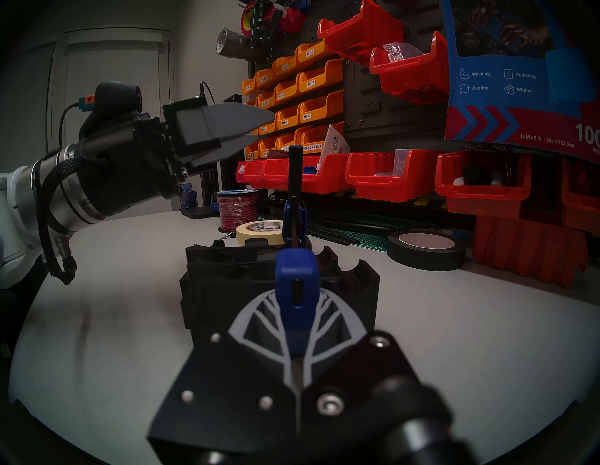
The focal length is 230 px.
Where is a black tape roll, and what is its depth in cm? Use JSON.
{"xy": [413, 247], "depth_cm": 30.0}
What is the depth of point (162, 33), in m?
1.703
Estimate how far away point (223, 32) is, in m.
0.658
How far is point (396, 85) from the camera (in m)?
0.312
